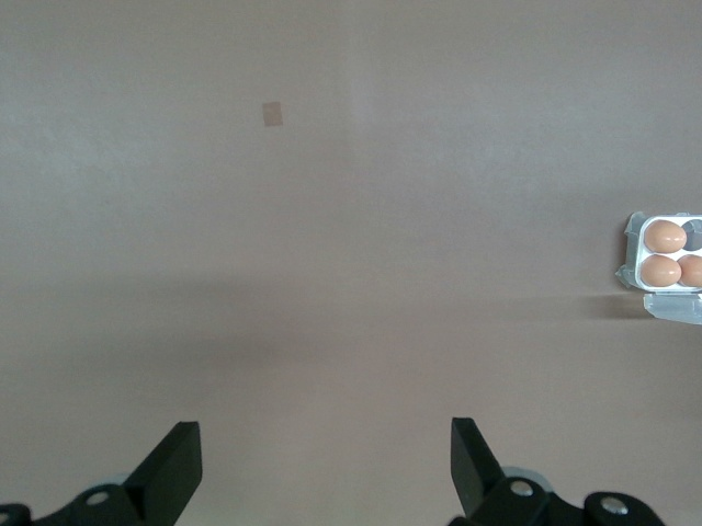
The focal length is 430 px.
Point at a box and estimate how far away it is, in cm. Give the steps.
Location: (665, 261)
Edge pixels: (659, 216), (659, 317)
Size in pixels = 317 - 216 = 101 px
Physical size ≈ 12.9 cm
Distance = focal length · physical size / size in pixels = 430 · 12.9 / 101 = 54.9 cm
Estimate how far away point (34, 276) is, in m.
0.58
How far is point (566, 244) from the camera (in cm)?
57.9
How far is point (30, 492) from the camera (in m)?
0.63
